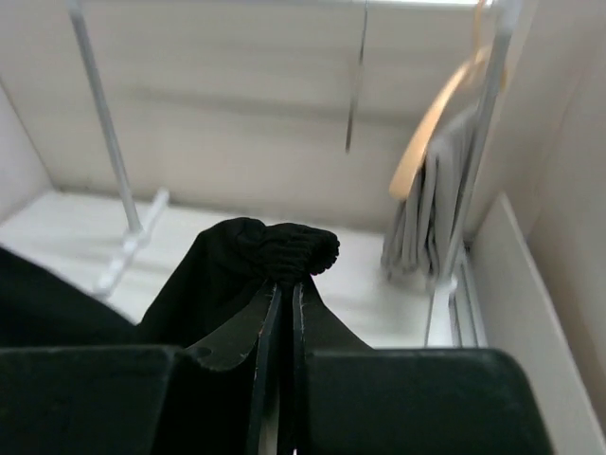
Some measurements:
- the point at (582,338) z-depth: 54.2 cm
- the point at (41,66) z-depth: 87.2 cm
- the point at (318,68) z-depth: 76.0 cm
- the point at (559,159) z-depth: 70.9 cm
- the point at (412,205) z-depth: 58.6 cm
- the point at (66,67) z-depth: 86.2 cm
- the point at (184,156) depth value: 95.1 cm
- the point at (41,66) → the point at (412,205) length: 90.8 cm
